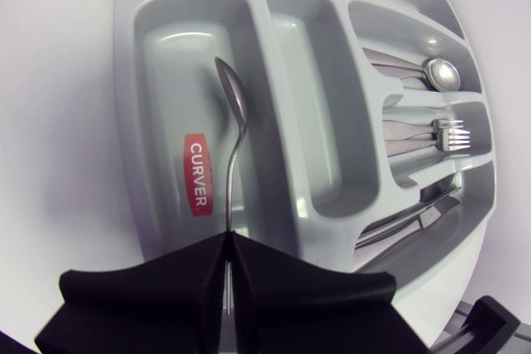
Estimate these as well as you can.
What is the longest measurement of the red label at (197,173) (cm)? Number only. 4.4
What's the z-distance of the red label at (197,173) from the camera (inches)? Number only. 4.9
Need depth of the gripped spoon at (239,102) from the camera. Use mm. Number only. 110
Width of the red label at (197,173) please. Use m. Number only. 0.015
